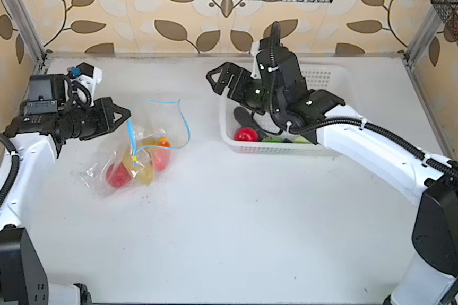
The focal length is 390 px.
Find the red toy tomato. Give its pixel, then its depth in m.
(246, 134), 0.966 m
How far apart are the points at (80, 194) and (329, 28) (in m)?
0.841
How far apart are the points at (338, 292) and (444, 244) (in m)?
0.424
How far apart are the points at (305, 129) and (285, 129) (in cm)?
4.3
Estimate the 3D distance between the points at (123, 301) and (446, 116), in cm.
99.0
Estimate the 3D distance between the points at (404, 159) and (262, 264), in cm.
44.8
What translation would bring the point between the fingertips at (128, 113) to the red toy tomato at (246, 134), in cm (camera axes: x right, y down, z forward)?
26.7, 5.7, 12.9
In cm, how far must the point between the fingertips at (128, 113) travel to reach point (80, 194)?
24.3
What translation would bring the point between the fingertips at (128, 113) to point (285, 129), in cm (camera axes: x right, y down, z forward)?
29.5, 1.6, -19.4
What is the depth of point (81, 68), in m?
0.770
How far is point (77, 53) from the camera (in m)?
1.261
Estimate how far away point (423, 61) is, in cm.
121.8
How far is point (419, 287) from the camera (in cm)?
58.0
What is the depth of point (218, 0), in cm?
111.1
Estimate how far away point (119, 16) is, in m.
1.143
